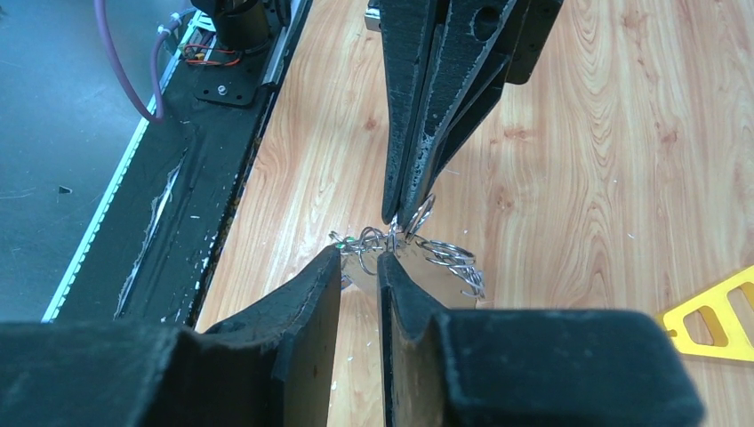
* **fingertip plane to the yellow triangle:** 45 mm.
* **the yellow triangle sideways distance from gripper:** 330 mm to the right.
